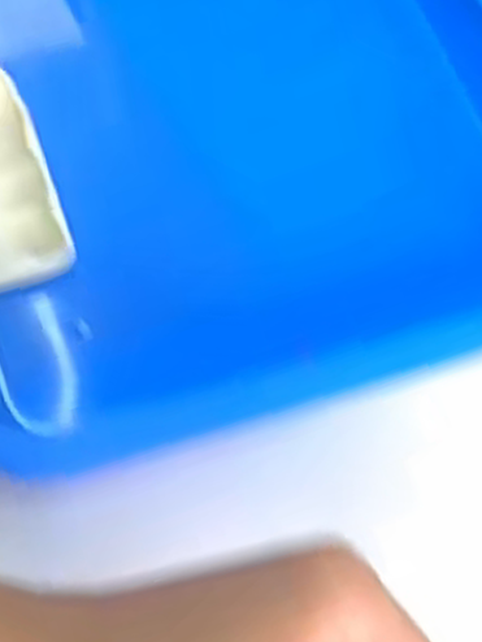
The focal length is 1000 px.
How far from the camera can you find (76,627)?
10.61 inches

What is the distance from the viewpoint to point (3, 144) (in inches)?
16.96

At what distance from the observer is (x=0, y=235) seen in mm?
406

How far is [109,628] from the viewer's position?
0.878ft

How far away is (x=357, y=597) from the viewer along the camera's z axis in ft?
0.869

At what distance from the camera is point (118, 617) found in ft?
0.890

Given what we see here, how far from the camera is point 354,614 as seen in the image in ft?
0.859

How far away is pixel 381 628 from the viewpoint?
0.871 ft
